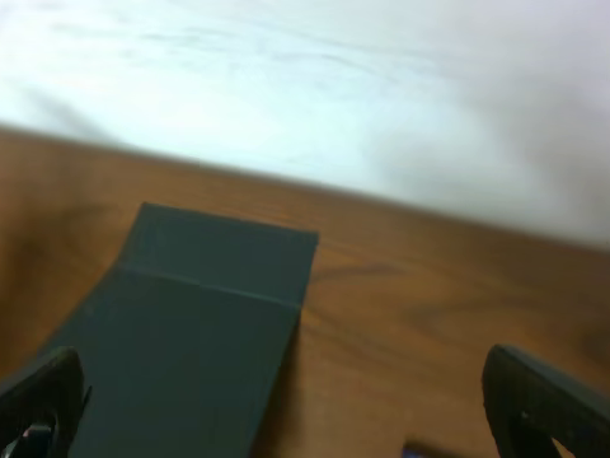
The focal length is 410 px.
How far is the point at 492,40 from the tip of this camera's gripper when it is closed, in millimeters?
264

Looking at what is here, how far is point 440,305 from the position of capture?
0.369 metres

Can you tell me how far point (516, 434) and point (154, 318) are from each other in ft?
1.094

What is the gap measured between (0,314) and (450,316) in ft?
1.444

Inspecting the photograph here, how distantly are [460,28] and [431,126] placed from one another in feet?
0.288

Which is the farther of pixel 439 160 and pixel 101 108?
pixel 101 108

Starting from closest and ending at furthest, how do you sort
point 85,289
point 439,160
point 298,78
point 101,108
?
point 298,78 → point 439,160 → point 85,289 → point 101,108

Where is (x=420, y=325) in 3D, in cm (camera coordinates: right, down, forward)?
(9.9, 8.3, 36.3)

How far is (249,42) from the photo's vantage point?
0.318 meters

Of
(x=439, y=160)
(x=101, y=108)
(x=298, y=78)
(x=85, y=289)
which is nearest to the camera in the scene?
(x=298, y=78)

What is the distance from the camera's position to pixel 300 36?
0.992 feet

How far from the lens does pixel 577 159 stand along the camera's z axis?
1.080 ft

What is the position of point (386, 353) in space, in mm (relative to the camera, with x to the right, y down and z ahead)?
(69, 105, 355)

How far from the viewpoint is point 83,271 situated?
41.5 cm

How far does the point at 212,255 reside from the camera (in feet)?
1.350

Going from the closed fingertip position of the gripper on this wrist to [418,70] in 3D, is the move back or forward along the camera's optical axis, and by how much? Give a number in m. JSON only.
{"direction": "forward", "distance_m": 0.206}

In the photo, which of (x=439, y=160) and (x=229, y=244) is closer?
(x=439, y=160)

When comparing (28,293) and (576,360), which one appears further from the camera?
(28,293)

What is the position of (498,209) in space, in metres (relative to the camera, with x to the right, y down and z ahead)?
(0.182, -0.019, 0.401)

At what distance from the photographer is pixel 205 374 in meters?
0.320

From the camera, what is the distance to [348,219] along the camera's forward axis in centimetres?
41.7

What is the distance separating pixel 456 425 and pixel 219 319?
21.1 cm

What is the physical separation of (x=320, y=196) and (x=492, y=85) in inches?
7.47

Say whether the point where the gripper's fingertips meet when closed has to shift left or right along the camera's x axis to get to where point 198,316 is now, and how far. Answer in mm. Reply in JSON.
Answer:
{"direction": "left", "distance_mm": 90}

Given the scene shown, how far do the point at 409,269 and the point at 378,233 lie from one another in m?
0.046

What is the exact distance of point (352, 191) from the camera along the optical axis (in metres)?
0.433

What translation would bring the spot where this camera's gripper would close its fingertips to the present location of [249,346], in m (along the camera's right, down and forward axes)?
(-0.040, 0.064, 0.250)
